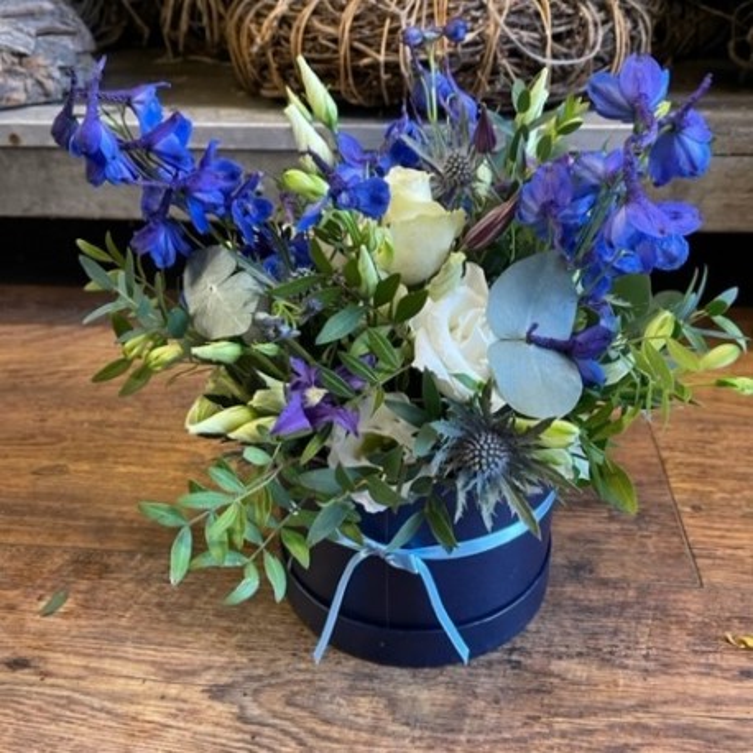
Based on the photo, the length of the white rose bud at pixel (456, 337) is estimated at 7 centimetres.
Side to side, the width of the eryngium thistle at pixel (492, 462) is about 8 centimetres.
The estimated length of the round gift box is 16 centimetres.
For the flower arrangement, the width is 35 centimetres.
